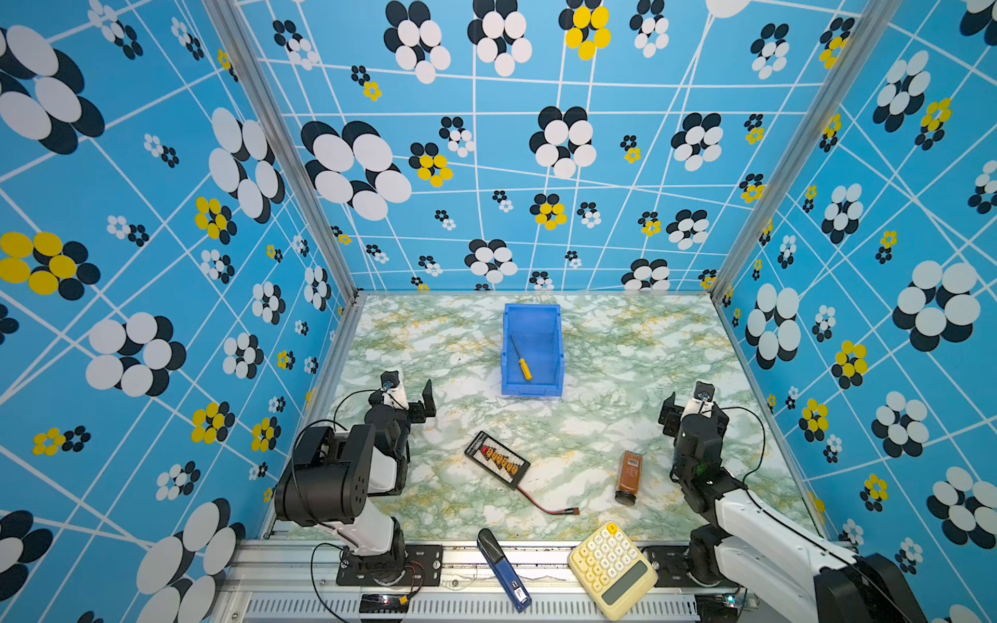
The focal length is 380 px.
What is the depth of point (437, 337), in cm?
111.9
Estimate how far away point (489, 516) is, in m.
0.813
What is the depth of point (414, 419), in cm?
84.5
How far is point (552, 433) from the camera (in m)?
0.929
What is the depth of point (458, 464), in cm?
88.4
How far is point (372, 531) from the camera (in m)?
0.594
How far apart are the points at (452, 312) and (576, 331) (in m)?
0.382
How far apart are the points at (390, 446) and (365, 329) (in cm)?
51.3
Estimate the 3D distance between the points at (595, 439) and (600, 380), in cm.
16.6
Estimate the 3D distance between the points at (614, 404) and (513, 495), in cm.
34.1
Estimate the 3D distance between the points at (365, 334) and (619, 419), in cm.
75.2
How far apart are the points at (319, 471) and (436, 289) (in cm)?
82.9
